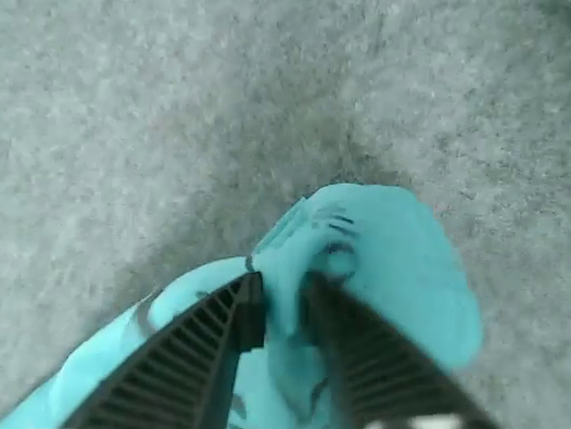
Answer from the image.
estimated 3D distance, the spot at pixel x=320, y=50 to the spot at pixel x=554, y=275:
0.175m.
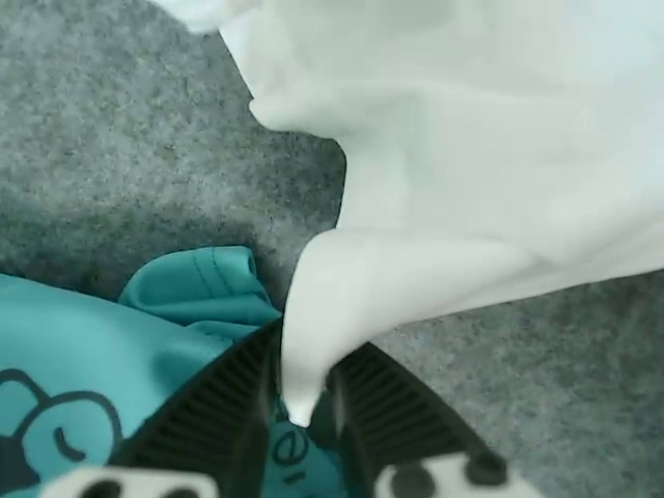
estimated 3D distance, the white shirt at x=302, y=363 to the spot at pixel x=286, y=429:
0.021m.
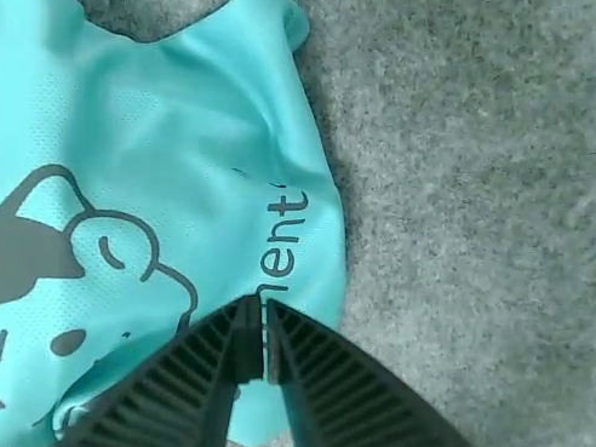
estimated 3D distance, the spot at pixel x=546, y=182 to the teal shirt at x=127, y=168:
0.167m.
